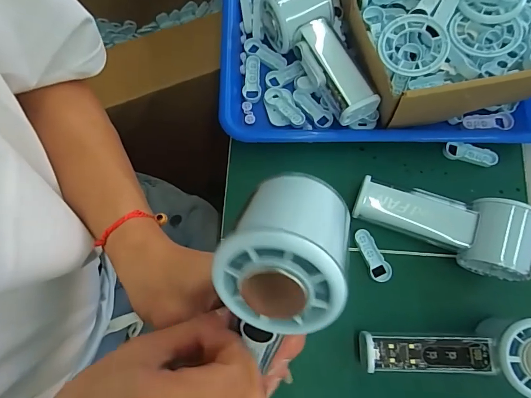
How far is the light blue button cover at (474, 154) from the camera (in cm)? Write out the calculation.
Edges: (443, 148), (499, 160)
Actual size ≈ 5.7 cm
Size in pixels = √((499 - 443)² + (160 - 148)²) = 57 px
Focal length ≈ 370 px
Distance = focal length × actual size / size in pixels = 370 × 5.7 / 57 = 37.0 cm
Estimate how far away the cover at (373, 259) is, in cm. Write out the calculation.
Edges: (356, 231), (387, 281)
Actual size ≈ 5.5 cm
Size in pixels = √((387 - 356)² + (281 - 231)²) = 59 px
Distance = focal length × actual size / size in pixels = 370 × 5.5 / 59 = 34.5 cm
